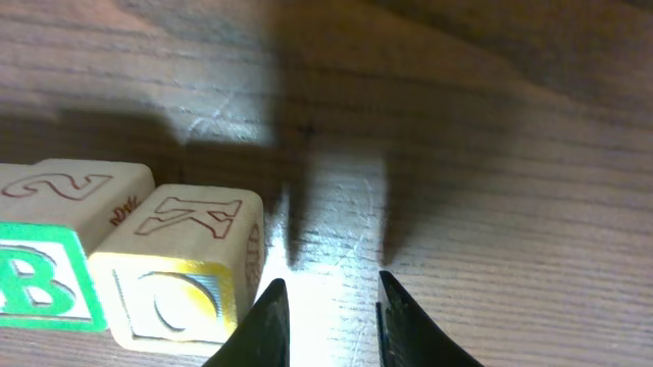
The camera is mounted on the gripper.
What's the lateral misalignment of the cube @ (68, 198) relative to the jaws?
Estimate: 56 mm left.
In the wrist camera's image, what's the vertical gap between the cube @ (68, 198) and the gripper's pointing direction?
You need 38 mm up.
